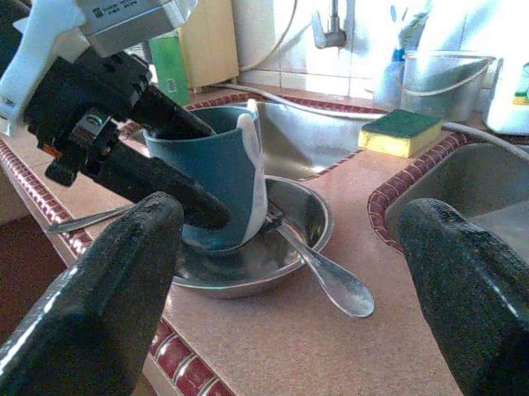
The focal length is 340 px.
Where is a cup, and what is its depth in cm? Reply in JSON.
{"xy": [223, 161], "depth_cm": 20.7}
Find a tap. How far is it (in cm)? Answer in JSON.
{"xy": [335, 37], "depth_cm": 62.0}
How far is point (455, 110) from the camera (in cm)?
45.5
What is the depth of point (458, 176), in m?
0.454
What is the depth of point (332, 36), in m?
0.615
